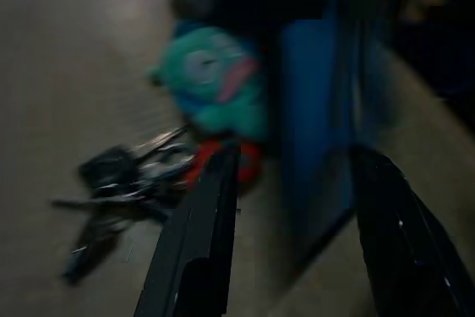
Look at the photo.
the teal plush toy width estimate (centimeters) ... 8.4
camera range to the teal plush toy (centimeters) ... 23.6
